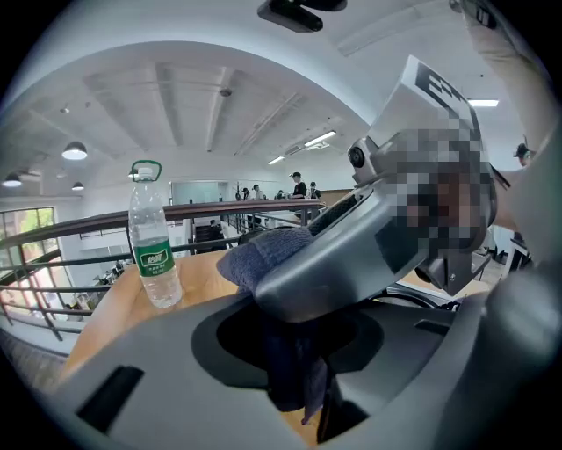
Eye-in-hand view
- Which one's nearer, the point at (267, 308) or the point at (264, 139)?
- the point at (267, 308)
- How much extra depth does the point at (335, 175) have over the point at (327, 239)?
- 4.28 metres
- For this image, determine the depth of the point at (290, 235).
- 0.07 metres
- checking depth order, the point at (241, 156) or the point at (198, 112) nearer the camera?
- the point at (198, 112)
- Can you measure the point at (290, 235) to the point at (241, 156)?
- 6.30 metres
